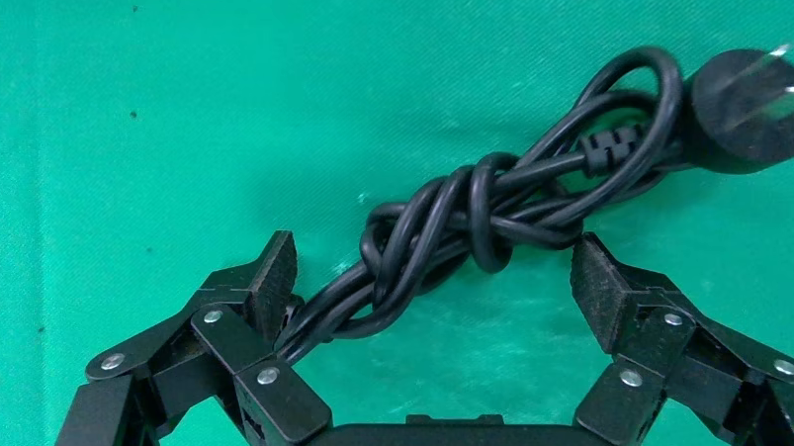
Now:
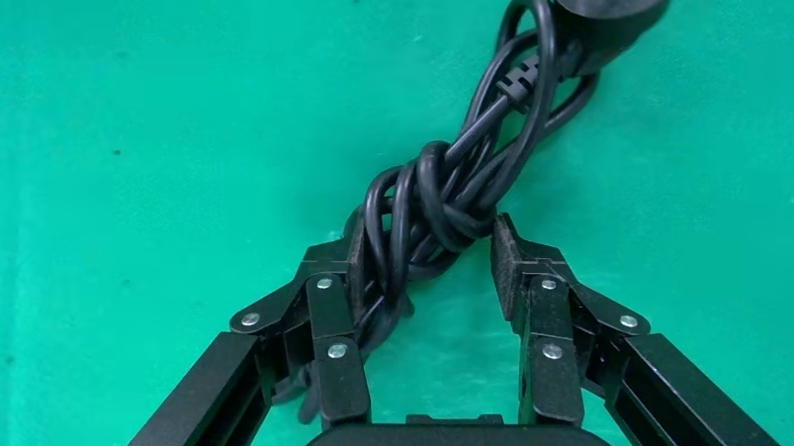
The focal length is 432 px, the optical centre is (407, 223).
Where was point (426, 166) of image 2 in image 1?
moved
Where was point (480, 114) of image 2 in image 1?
moved
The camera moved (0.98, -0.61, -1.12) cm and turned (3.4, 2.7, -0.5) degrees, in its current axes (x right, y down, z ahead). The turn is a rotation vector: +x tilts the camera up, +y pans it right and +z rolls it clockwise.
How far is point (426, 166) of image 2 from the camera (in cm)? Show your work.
Match in image 1: it moved, so can't triangulate
Depth ≈ 14.1 cm
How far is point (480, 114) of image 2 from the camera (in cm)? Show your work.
Match in image 1: it moved, so can't triangulate
Depth ≈ 14.5 cm
